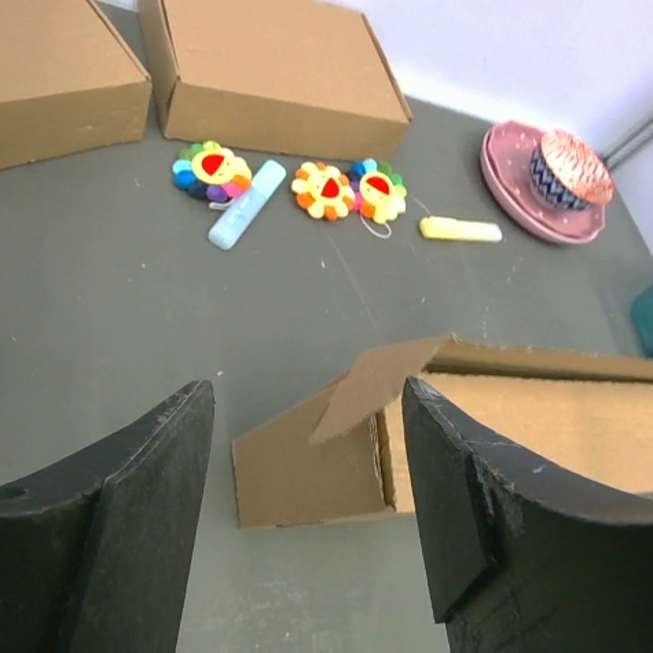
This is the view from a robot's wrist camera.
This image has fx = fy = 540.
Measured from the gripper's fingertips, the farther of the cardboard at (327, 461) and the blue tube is the blue tube.
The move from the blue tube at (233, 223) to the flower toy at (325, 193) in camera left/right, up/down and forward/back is 8.3 cm to the right, 4.2 cm up and 6.5 cm forward.
